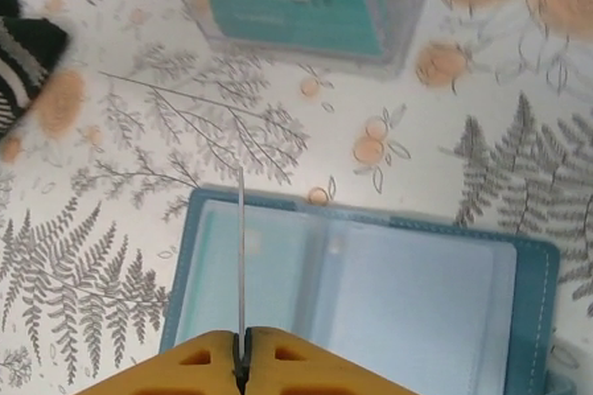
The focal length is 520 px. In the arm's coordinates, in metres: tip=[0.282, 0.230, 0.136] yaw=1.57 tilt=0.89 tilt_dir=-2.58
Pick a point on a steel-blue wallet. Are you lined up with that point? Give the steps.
Steel-blue wallet: pixel (342, 278)
Going straight down, the gripper lands at: (423, 330)
Gap right in the picture ≈ -0.031 m
Gap up in the picture ≈ 0.020 m
Picture right, in the arm's axes = (cos(yaw), sin(yaw)) = (cos(1.57), sin(1.57)) = (0.001, 1.000)
Picture up, in the arm's axes = (-sin(yaw), cos(yaw)) = (-1.000, 0.001)
Move = gap right * picture right + gap up * picture up = -0.031 * (0.001, 1.000) + 0.020 * (-1.000, 0.001) = (-0.020, -0.031) m
New position = tip + move = (0.282, 0.230) + (-0.020, -0.031) = (0.262, 0.199) m
Length of the move = sqrt((-0.020)^2 + (-0.031)^2) = 0.037 m
Lined up (within 0.02 m)? 0.037 >= 0.02, so no
